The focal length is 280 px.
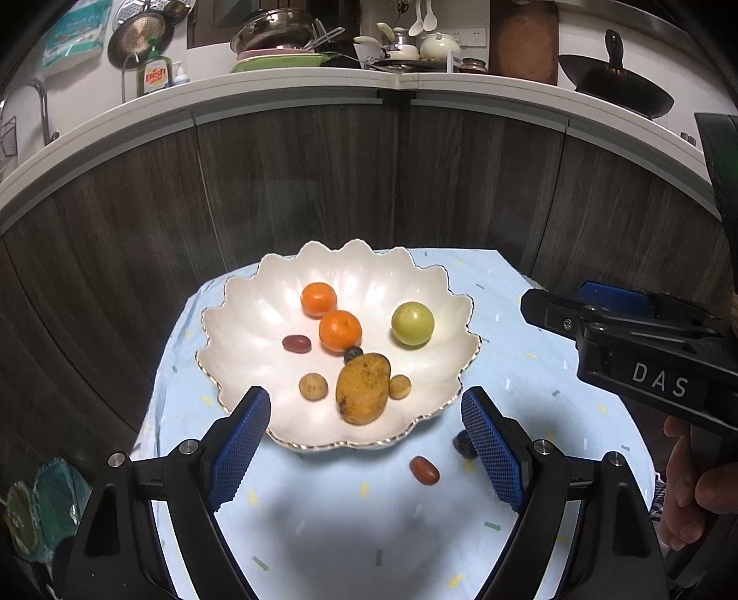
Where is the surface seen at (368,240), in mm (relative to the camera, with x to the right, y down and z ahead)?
(7, -185, 707)

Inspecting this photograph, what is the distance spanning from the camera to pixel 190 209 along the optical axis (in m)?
0.383

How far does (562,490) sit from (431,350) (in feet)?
0.836

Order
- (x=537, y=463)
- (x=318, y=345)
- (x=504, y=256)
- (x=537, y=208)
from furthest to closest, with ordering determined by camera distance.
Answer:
1. (x=504, y=256)
2. (x=537, y=208)
3. (x=318, y=345)
4. (x=537, y=463)

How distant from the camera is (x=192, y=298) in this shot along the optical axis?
1.277 feet

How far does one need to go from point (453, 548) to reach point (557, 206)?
1.650 feet

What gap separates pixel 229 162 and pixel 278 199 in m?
0.126

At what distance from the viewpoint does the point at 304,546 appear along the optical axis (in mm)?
164

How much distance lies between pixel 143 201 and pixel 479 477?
1.847 ft

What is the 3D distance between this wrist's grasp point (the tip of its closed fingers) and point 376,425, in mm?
125

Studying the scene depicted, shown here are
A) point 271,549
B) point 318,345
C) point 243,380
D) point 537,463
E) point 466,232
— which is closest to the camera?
point 537,463

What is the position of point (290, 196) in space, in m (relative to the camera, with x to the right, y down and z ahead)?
(-0.146, -0.226, 0.500)

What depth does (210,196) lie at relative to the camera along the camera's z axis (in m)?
0.395

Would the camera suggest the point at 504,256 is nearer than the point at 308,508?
No

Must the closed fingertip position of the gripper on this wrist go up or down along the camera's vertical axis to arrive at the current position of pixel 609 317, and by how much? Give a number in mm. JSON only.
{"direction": "up", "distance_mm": 33}

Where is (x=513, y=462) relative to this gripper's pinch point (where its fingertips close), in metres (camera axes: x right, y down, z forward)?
(0.044, 0.009, -0.063)

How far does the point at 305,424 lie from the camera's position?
9.49 inches

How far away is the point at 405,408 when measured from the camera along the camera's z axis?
0.250m

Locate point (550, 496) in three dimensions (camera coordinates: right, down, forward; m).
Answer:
(0.048, 0.048, 0.051)

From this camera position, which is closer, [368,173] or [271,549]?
[271,549]

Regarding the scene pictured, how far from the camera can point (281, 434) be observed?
0.644 ft

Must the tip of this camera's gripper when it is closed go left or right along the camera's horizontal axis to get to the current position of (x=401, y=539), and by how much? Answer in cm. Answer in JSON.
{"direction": "right", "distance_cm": 2.8}

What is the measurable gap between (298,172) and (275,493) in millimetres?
511

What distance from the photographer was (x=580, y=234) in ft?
1.207

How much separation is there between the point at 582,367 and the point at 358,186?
61.0 centimetres

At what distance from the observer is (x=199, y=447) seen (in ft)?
0.230

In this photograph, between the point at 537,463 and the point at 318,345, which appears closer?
the point at 537,463
